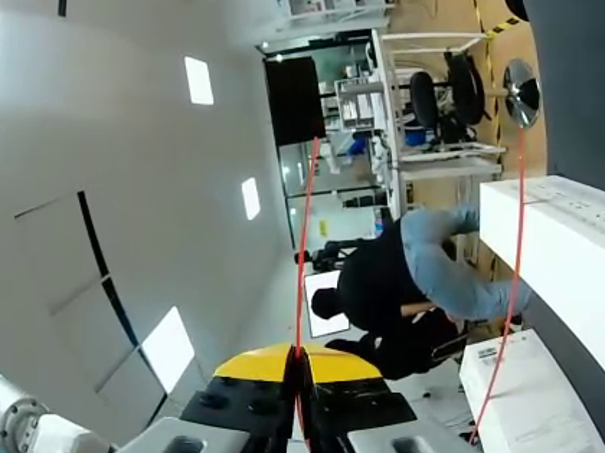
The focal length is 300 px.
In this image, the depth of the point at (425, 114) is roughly 1.4 meters.
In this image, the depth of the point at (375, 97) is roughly 1.7 meters.
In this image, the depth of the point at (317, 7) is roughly 3.4 meters.
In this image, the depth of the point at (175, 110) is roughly 2.8 meters.
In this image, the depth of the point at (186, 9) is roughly 2.8 meters.
